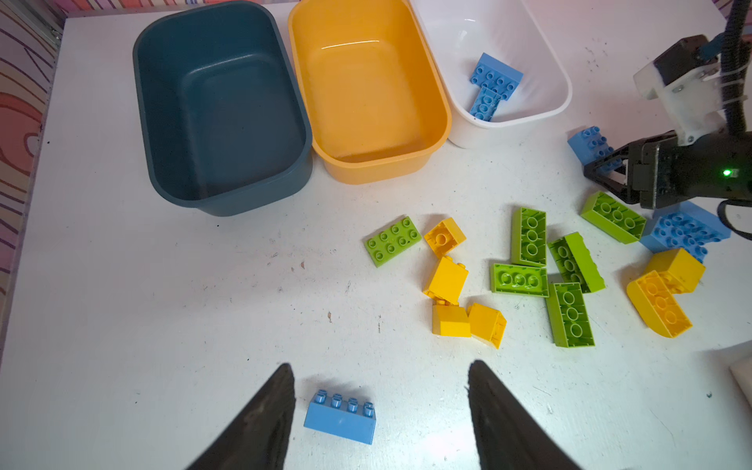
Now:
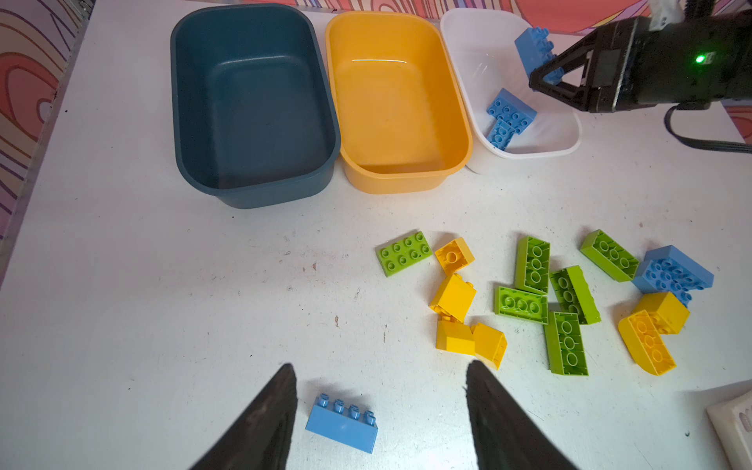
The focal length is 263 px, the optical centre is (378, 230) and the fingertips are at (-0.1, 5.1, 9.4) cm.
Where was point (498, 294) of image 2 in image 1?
[493, 272]
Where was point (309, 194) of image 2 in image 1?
[291, 193]
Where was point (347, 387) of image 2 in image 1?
[345, 381]
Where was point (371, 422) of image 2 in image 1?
[369, 413]
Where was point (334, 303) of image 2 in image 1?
[325, 299]
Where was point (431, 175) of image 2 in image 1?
[411, 157]
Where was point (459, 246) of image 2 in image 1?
[447, 227]
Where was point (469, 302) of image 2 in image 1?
[461, 284]
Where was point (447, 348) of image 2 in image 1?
[442, 333]
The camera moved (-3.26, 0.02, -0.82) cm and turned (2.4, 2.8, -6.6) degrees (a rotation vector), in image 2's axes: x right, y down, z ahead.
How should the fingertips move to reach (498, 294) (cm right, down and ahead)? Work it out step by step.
Same point in image 1: (493, 272)
Lens distortion: small
Corrected for the turn = (493, 272) rotated by (-2.4, -2.8, 6.6) degrees = (473, 295)
Shift in x = 473 − 498 = -25 px
Pixels from centre = 473 − 378 = 95 px
Depth = (focal length × move right − pixels from centre × move ahead) ÷ shift = (263 × (-3.26) − 95 × (-0.82)) ÷ (-25) = (-857.38 − (-77.9)) ÷ (-25) = -779.48 ÷ (-25) = 31.2 cm
Right of the camera ≈ 14.2 cm
Down from the camera ≈ 7.1 cm
Offset = (right, down, depth) − fingertips = (14.2, 7.1, 31.2) − (-0.1, 5.1, 9.4) = (14.3, 2.0, 21.8) cm
Between the fingers? no
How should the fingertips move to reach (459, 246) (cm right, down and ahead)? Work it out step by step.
Same point in image 1: (447, 227)
Lens distortion: small
Corrected for the turn = (447, 227) rotated by (-2.4, -2.8, 6.6) degrees = (433, 245)
Shift in x = 433 − 459 = -26 px
Pixels from centre = 433 − 378 = 55 px
Depth = (focal length × move right − pixels from centre × move ahead) ÷ shift = (263 × (-3.26) − 55 × (-0.82)) ÷ (-26) = (-857.38 − (-45.1)) ÷ (-26) = -812.28 ÷ (-26) = 31.2 cm
Right of the camera = (x − centre x) × depth ÷ focal length = (459 − 378) × 31.2 ÷ 263 = 9.6 cm
Down from the camera = (y − centre y) × depth ÷ focal length = (246 − 230) × 31.2 ÷ 263 = 1.9 cm
Offset = (right, down, depth) − fingertips = (9.6, 1.9, 31.2) − (-0.1, 5.1, 9.4) = (9.7, -3.2, 21.8) cm
Between the fingers? no
